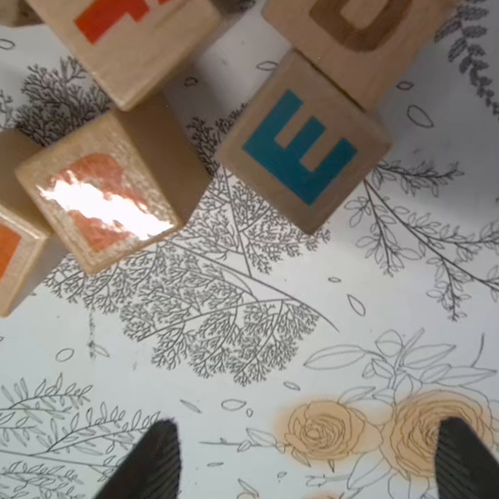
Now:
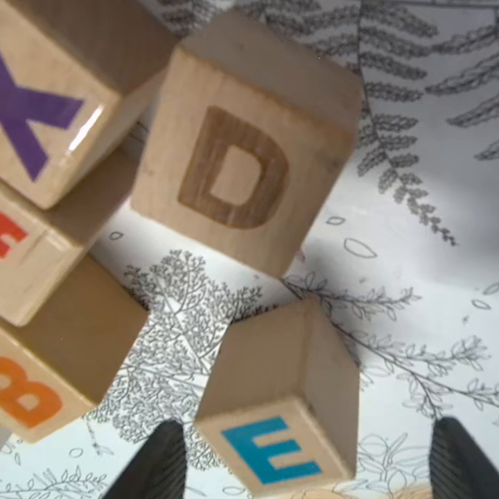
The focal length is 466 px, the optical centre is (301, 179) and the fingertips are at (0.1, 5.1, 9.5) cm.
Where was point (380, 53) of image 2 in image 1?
out of view
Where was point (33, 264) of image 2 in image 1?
[167, 32]
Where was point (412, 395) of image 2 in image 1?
[437, 283]
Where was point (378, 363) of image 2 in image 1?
[412, 245]
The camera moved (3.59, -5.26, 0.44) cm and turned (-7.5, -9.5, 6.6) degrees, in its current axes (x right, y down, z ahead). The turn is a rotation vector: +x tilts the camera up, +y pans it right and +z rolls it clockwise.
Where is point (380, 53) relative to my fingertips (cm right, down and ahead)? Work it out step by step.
In image 1: out of view, so can't triangulate
Estimated depth ≈ 9.2 cm
Right of the camera ≈ 1.6 cm
Down from the camera ≈ -2.3 cm
From the fingertips = (right, down, depth) - fingertips = (1.6, -2.3, 9.2) - (0.1, 5.1, 9.5) = (1.5, -7.4, -0.3) cm
Between the fingers? no
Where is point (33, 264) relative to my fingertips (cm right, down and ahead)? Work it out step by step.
In image 1: (167, 32)
Lens distortion: small
Corrected for the turn = (167, 32) rotated by (7.5, 9.5, -6.6) degrees = (224, -19)
Parallax in y = -19 - 264 = -283 px
Pixels from centre = -19 - 179 = -198 px
Depth = (focal length × move down - pixels from centre × move ahead) / parallax = (466 × (-5.26) - (-198) × 0.44) / (-283) = (-2451.16 - (-87.12)) / (-283) = -2364.04 / (-283) = 8.4 cm
Right of the camera = (x - centre x) × depth / focal length = (33 - 301) × 8.4 / 466 = -4.8 cm
Down from the camera = (y - centre y) × depth / focal length = (264 - 179) × 8.4 / 466 = 1.5 cm
From the fingertips = (right, down, depth) - fingertips = (-4.8, 1.5, 8.4) - (0.1, 5.1, 9.5) = (-4.9, -3.6, -1.1) cm
Between the fingers? no
